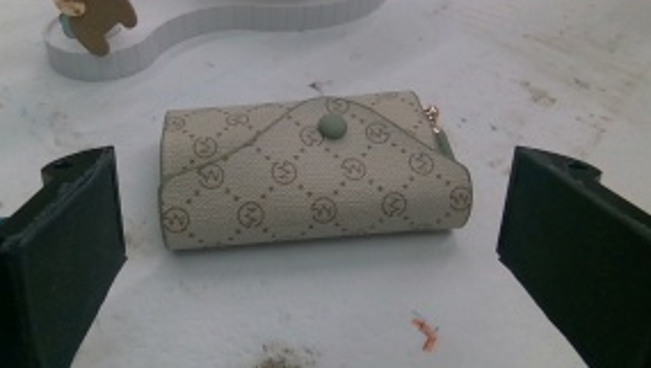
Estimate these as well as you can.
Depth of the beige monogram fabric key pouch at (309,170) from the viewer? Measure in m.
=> 0.167 metres
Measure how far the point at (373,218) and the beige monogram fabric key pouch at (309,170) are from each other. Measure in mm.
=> 27 millimetres
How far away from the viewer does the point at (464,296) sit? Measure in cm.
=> 17.3 centimetres
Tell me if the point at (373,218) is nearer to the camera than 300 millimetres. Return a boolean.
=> true
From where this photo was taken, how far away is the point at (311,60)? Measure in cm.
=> 27.2 centimetres
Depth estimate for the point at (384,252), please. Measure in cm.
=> 18.2 centimetres
